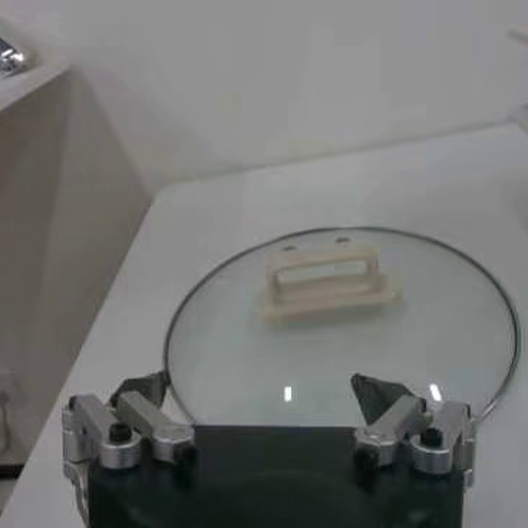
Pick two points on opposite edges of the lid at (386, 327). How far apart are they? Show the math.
Physical size ≈ 28.2 cm
Opposite edges: (171, 327), (518, 327)
Apparent size = 518 - 171 = 347 px
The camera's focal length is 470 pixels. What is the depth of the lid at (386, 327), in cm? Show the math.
Depth = focal length · physical size / apparent size = 470 · 28.2 / 347 = 38.2 cm
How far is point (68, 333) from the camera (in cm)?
92.1
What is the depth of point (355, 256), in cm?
35.7
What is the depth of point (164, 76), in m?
0.64
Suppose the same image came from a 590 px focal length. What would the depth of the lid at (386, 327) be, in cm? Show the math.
Depth = focal length · physical size / apparent size = 590 · 28.2 / 347 = 47.9 cm
